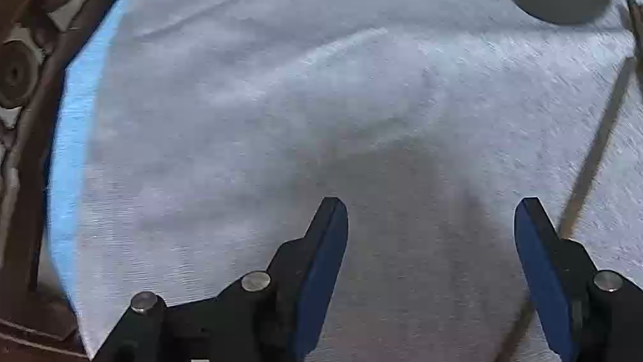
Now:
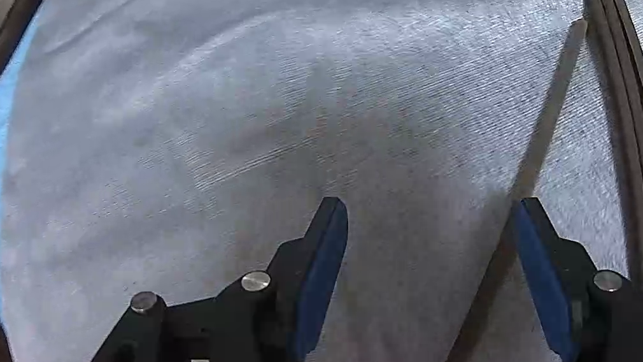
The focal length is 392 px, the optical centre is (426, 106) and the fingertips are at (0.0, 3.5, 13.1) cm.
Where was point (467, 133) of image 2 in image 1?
[545, 137]
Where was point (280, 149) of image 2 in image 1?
[396, 145]
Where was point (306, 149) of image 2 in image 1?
[419, 142]
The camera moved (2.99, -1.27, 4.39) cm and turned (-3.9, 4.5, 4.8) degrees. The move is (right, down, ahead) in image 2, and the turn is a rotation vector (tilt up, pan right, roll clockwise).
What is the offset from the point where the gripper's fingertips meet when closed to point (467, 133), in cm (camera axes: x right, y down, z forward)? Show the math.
Same point in image 1: (545, 137)
Lens distortion: too large to triangulate
Depth: about 15.2 cm
Right of the camera = (x - centre x) * depth / focal length = (467 - 426) * 15.2 / 392 = 1.6 cm
Down from the camera = (y - centre y) * depth / focal length = (133 - 106) * 15.2 / 392 = 1.0 cm
From the fingertips = (right, down, depth) - fingertips = (1.6, 1.0, 15.2) - (0.0, 3.5, 13.1) = (1.6, -2.5, 2.1) cm
Between the fingers? no
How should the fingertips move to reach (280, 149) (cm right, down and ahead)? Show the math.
Same point in image 1: (396, 145)
Lens distortion: too large to triangulate
Depth: about 15.2 cm
Right of the camera: about -6.0 cm
Down from the camera: about 1.8 cm
From the fingertips = (right, down, depth) - fingertips = (-6.0, 1.8, 15.2) - (0.0, 3.5, 13.1) = (-6.0, -1.7, 2.1) cm
Between the fingers? no
